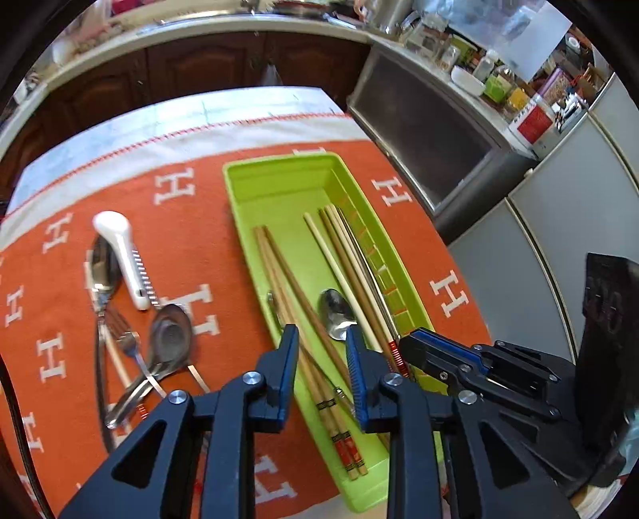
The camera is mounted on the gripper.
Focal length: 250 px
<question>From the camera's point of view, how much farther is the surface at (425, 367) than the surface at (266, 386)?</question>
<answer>Close to 5.5 cm.</answer>
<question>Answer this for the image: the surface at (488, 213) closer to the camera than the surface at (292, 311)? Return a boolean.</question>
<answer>False</answer>
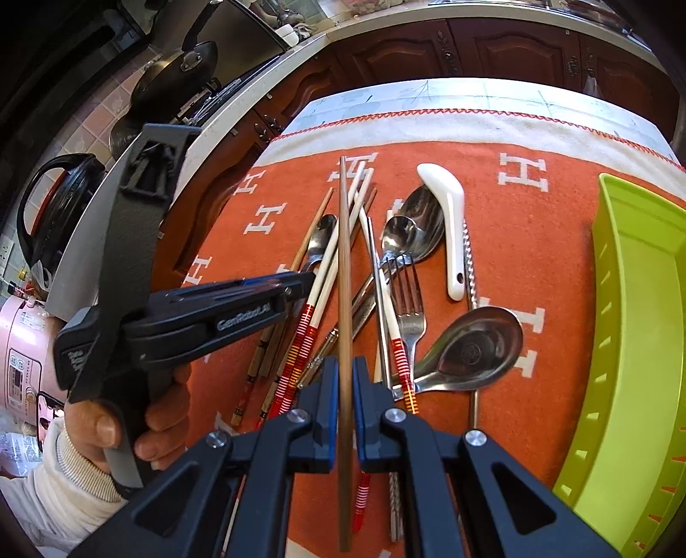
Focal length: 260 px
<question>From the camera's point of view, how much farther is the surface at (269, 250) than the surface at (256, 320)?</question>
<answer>Close to 14.0 cm.</answer>
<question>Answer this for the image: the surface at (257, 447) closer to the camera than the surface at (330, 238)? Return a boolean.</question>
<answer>True</answer>
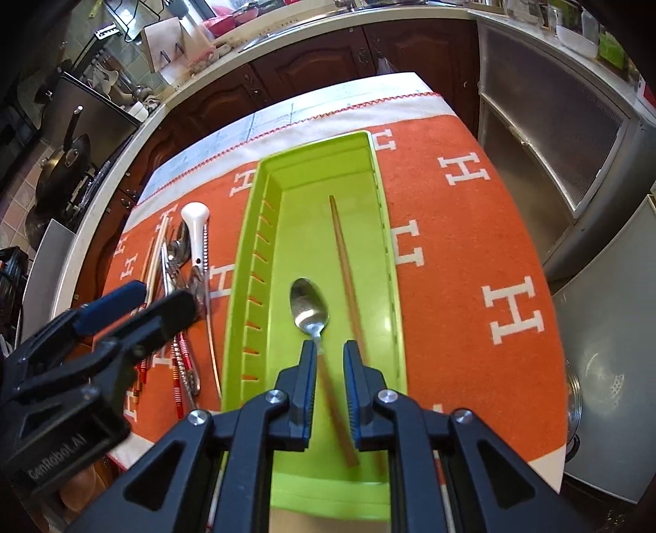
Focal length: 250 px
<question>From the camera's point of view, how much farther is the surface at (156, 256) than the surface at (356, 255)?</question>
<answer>Close to 8.9 cm.</answer>
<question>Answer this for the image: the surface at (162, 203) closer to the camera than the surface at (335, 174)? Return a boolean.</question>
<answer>False</answer>
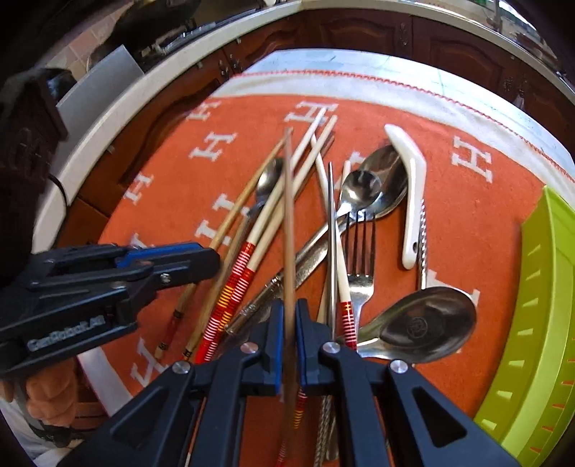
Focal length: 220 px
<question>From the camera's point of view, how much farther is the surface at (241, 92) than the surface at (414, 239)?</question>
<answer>Close to 14.1 cm.</answer>
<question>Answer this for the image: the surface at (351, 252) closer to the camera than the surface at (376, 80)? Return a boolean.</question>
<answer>True</answer>
